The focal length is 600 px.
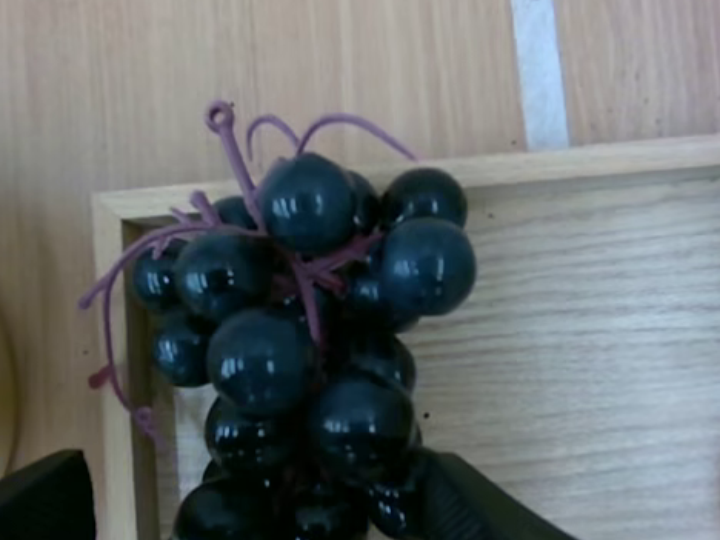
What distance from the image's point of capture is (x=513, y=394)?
0.542 feet

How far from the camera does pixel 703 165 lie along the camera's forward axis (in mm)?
153

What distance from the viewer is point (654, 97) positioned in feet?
0.591

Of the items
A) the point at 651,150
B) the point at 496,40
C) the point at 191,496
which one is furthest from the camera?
the point at 496,40

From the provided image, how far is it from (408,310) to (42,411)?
0.131 m

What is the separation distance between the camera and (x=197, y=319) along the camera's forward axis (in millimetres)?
136

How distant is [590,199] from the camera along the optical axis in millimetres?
169

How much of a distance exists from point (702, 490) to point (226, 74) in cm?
18.2

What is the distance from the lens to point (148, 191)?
163mm

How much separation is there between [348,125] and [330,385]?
97mm

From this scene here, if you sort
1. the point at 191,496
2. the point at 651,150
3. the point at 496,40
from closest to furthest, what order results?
the point at 191,496, the point at 651,150, the point at 496,40

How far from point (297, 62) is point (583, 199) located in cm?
9.5

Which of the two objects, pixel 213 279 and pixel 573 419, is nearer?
pixel 213 279

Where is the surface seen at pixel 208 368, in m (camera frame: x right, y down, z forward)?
(-0.029, 0.019, 0.113)

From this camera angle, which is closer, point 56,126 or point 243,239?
point 243,239

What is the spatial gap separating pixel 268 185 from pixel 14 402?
0.119 m

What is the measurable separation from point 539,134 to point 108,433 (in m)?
0.150

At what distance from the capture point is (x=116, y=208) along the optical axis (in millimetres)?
163

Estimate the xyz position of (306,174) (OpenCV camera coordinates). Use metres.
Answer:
(-0.011, -0.019, 0.124)

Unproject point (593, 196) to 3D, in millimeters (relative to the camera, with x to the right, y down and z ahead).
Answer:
(64, -20, 169)

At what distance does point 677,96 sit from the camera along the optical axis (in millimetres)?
180

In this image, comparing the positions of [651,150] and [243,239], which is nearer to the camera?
[243,239]

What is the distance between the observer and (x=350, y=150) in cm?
18.5
